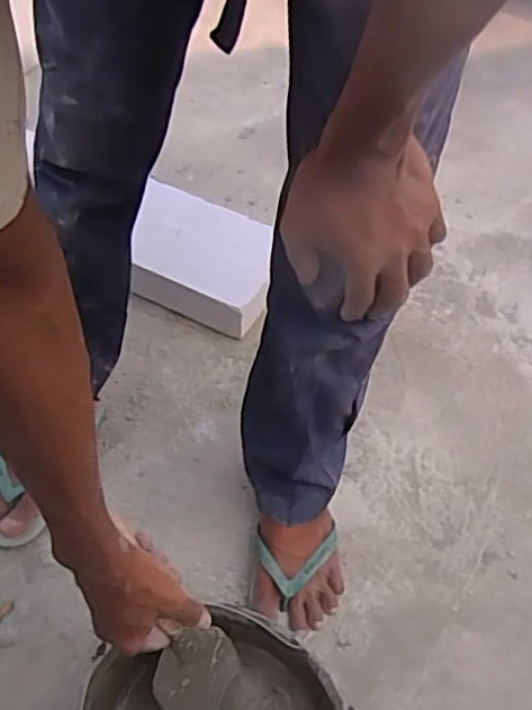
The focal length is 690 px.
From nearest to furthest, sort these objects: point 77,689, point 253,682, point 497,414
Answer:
point 253,682 → point 77,689 → point 497,414

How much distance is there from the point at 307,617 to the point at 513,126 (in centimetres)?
117.0

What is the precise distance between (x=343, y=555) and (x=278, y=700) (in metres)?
0.27

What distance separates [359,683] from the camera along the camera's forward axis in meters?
0.78

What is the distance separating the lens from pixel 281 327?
682 mm

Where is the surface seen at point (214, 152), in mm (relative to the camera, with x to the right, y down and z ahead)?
(-112, -413, 1468)

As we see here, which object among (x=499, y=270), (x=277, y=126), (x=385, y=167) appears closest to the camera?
(x=385, y=167)

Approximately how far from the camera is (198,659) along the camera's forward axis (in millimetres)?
623

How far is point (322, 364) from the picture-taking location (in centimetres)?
68.2

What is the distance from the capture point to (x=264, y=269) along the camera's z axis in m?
1.09

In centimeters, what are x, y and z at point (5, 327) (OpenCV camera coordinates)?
(-14.7, -1.4, 37.9)

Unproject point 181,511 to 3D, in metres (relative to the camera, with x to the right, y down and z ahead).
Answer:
(-0.114, 0.212, 0.901)

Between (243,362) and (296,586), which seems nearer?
(296,586)

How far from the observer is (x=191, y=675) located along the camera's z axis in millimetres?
614

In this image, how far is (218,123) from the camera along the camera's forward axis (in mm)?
1503

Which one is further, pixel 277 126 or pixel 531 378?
pixel 277 126

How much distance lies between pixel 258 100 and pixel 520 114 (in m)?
0.56

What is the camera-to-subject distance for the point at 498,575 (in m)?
0.89

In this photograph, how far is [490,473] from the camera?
0.99m

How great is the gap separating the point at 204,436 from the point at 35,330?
2.010 ft

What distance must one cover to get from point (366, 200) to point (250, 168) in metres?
0.95

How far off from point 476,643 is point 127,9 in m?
0.78
